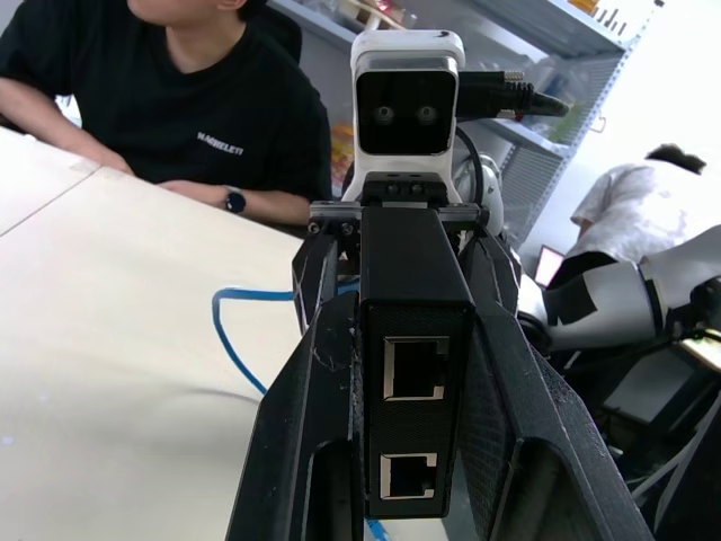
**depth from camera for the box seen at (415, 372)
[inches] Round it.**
3

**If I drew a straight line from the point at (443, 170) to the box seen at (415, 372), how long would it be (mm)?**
129

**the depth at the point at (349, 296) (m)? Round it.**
0.09

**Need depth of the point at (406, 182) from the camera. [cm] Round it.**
19

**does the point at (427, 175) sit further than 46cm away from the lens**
no

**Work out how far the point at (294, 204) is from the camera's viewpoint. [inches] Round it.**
37

